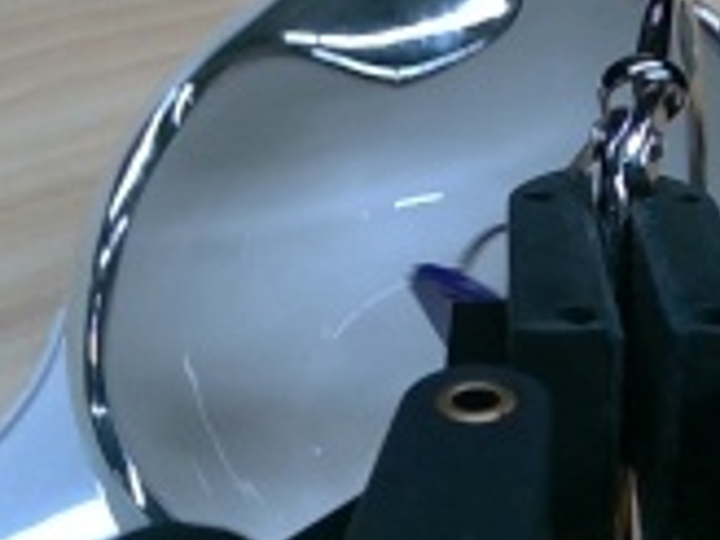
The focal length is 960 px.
**Give the depth of the shiny bowl located at (305, 265) relative to the camera.**
19.9 centimetres

**Tell me whether the surface at (366, 68) is closer to the camera than the surface at (397, 186). True or false?**
true

**camera distance: the surface at (15, 406) less than the surface at (32, 15)? True or false?**
true

**Of the two, the surface at (270, 10) and the surface at (454, 230), which one is farther back?**
the surface at (454, 230)

